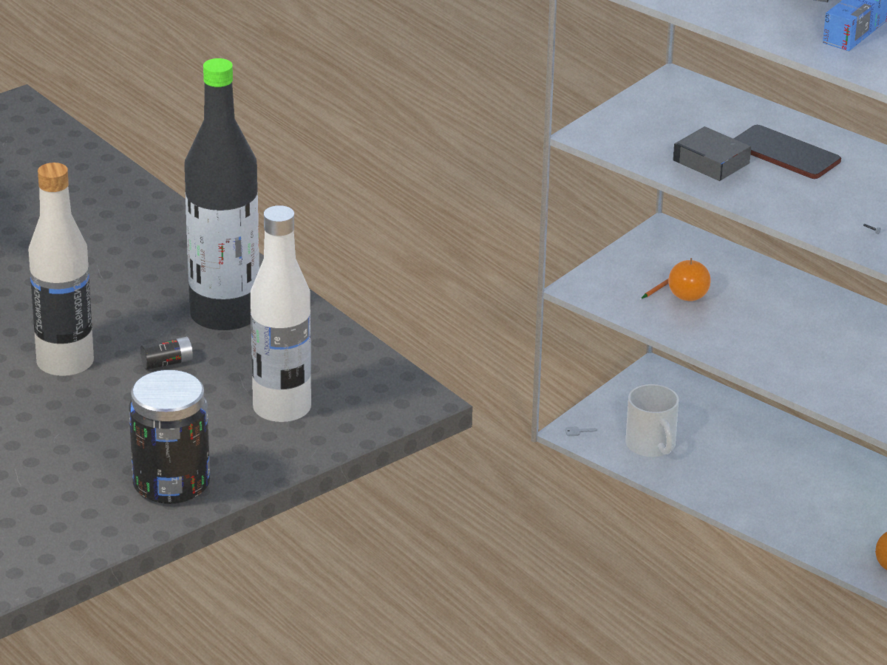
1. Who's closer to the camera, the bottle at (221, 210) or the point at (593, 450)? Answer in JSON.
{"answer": "bottle at (221, 210)"}
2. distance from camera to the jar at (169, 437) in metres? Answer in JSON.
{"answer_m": 2.79}
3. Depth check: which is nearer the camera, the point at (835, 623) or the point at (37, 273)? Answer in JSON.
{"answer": "point at (37, 273)"}
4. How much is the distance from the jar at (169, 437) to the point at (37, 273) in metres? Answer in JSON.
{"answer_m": 0.28}
